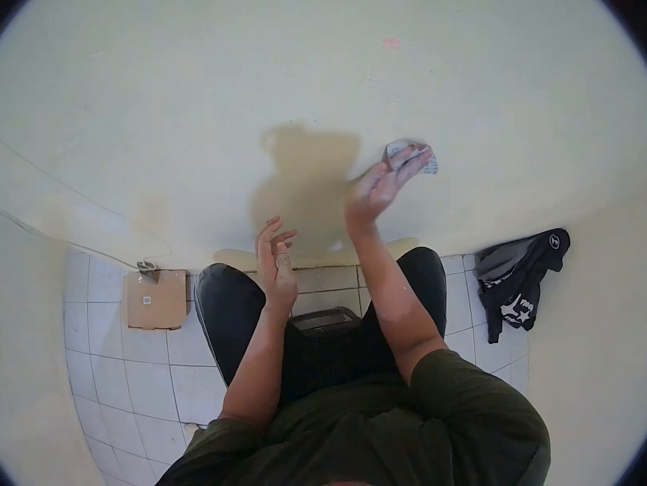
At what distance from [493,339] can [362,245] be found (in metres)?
1.14

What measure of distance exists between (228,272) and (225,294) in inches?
2.43

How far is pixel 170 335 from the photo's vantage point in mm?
885

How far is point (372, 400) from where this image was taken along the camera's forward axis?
30.4 cm

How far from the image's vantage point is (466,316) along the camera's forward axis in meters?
1.07

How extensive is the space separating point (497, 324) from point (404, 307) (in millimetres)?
1027

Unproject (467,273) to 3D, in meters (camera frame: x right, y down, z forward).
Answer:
(0.728, 0.148, 1.101)

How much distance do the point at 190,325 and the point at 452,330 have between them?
1.26m

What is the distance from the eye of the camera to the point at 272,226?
412mm

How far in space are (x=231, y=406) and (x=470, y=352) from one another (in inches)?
46.30

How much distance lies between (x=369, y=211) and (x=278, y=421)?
373mm

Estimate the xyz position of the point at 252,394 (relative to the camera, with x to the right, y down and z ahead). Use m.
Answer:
(-0.119, 0.258, 0.356)

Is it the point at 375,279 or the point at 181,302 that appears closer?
the point at 375,279

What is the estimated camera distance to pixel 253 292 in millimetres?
536

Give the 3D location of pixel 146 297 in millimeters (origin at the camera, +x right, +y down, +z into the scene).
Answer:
(-754, 229, 845)

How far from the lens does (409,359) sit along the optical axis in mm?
367

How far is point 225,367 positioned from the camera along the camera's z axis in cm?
44.4

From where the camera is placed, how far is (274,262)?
0.40m

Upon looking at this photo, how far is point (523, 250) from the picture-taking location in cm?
86.8
